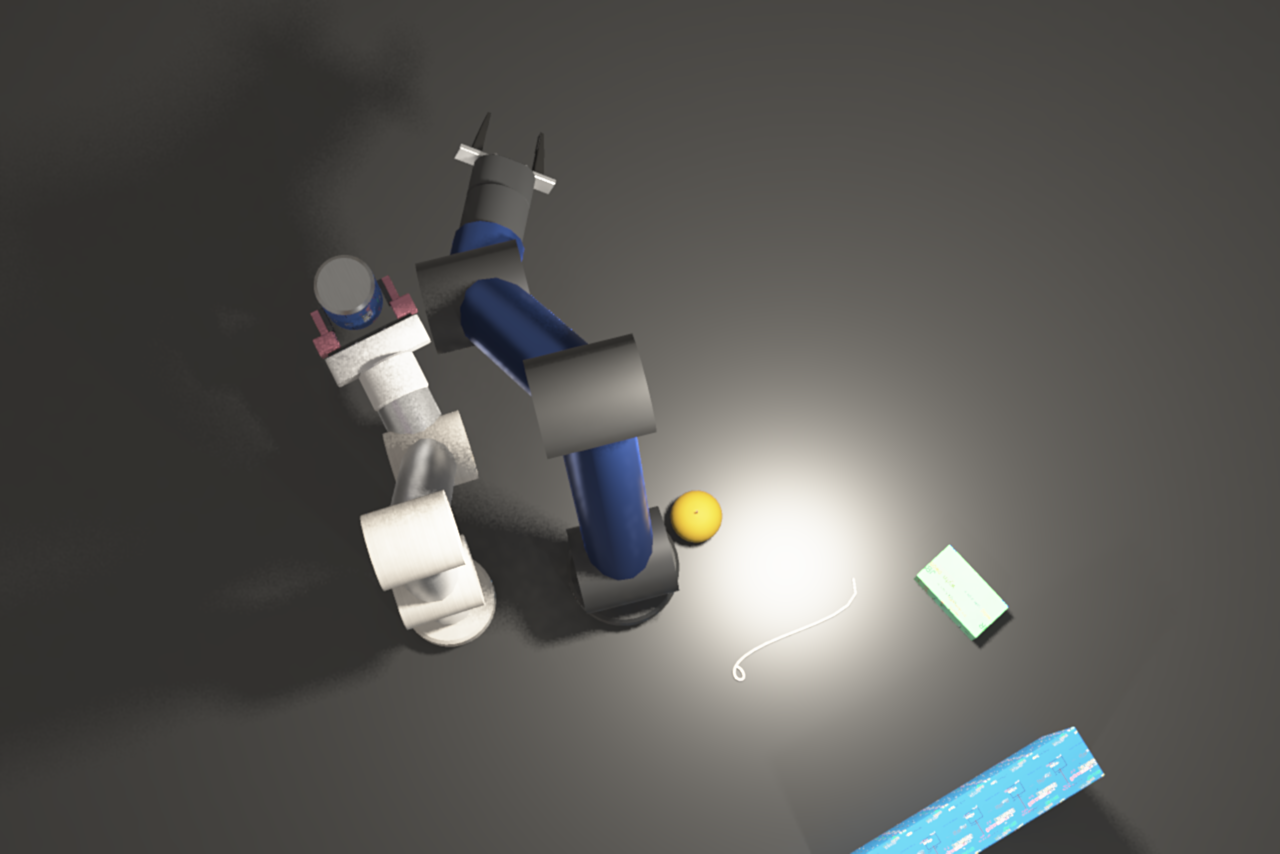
line length the box at pixel column 960, row 592 to the can at pixel column 348, row 292:
0.76 meters
sensor-to-surface at column 237, row 220 distance:
2.60 meters
the surface at column 378, row 305 distance from the surface at column 237, row 220:
0.27 meters
the box at pixel column 960, row 592 camera range:
2.47 meters
